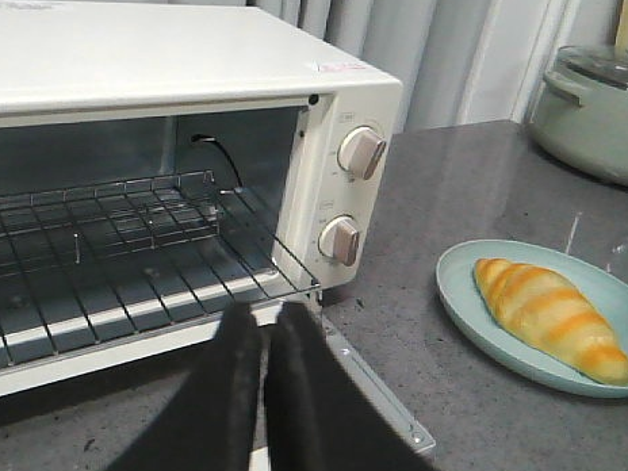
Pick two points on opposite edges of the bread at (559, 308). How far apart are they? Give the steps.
Physical span ~ 6.2 cm
Edges: (538, 348), (572, 284)
Span in the image = sqrt((572 - 538)**2 + (348 - 284)**2) = 72 px
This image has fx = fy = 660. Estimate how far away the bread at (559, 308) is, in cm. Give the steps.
Depth = focal length * physical span / span in the image = 660 * 6.2 / 72 = 56.8 cm
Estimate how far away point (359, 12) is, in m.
0.836
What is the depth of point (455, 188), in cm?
78.3
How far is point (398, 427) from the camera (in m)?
0.402
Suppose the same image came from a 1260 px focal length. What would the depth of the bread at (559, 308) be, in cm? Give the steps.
Depth = focal length * physical span / span in the image = 1260 * 6.2 / 72 = 108.5 cm
